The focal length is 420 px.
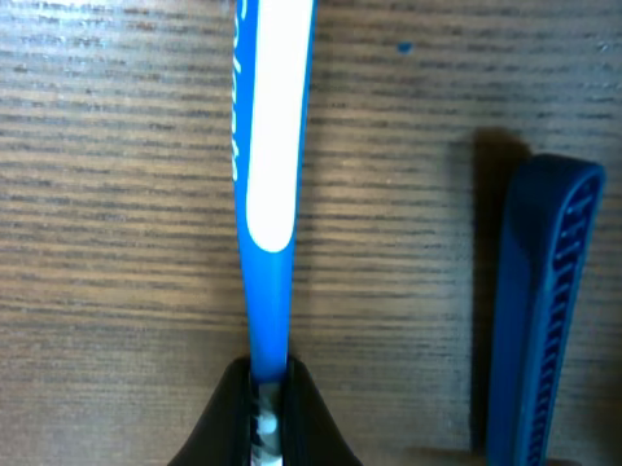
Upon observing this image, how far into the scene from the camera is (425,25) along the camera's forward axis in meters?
0.062

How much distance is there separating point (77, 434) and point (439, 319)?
9.6 cm

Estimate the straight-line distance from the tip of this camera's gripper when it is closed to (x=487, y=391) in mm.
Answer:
53

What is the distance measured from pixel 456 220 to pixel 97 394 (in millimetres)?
91

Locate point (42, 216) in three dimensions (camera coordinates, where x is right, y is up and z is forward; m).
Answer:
(-0.050, 0.003, 0.073)

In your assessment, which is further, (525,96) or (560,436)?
(560,436)

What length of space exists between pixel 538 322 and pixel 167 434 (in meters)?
0.091

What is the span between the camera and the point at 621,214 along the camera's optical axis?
0.266ft

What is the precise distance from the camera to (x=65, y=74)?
6.1cm

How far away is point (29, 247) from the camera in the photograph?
0.076m

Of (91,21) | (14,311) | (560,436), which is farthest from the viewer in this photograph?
(560,436)

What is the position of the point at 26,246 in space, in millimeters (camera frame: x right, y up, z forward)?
(-55, -3, 76)

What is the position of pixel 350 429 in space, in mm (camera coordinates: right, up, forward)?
(10, -51, 109)

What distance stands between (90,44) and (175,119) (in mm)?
16

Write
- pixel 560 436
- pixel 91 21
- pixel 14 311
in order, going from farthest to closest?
pixel 560 436 > pixel 14 311 > pixel 91 21

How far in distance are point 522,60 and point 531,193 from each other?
0.020 meters

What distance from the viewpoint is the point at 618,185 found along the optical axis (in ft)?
0.256

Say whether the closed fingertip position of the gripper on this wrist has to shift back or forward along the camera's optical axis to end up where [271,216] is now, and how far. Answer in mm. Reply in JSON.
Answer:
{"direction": "back", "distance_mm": 31}

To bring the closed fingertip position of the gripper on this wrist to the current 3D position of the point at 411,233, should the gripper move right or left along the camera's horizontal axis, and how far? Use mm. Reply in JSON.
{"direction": "right", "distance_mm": 28}

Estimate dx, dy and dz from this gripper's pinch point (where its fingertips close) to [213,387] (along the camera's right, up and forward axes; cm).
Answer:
(-1.4, -0.3, 0.4)

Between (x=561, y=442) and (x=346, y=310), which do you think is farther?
(x=561, y=442)

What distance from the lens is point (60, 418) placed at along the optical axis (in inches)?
4.00

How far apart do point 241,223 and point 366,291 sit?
0.110 feet

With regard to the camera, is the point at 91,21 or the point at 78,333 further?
the point at 78,333

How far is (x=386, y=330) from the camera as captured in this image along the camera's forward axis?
0.303 ft

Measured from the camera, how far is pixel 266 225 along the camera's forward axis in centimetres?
6.4

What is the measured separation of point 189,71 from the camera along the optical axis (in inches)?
2.47
